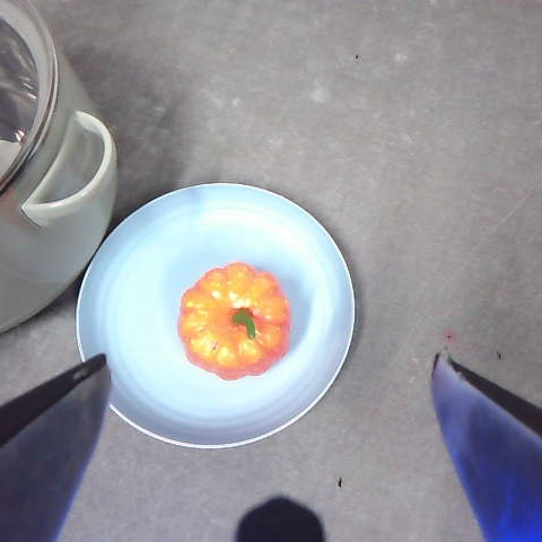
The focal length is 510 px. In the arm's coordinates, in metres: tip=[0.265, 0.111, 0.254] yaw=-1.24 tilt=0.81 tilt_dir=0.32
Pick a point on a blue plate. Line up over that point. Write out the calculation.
Blue plate: at (133, 316)
Spot straight below the gripper: (264, 455)
Offset right in the image ≈ -0.101 m
Offset up in the image ≈ 0.098 m
Image right, in the arm's axes = (cos(yaw), sin(yaw)) = (cos(-1.24), sin(-1.24)) = (0.325, -0.946)
Image up, in the arm's axes = (-sin(yaw), cos(yaw)) = (0.946, 0.325)
Move = offset right * image right + offset up * image up = -0.101 * (0.325, -0.946) + 0.098 * (0.946, 0.325) = (0.060, 0.127) m
New position = tip + move = (0.265, 0.111) + (0.060, 0.127) = (0.325, 0.238) m
Distance to move = sqrt(0.060^2 + 0.127^2) = 0.140 m
Already lined up (within 0.02 m)? 0.140 >= 0.02, so no
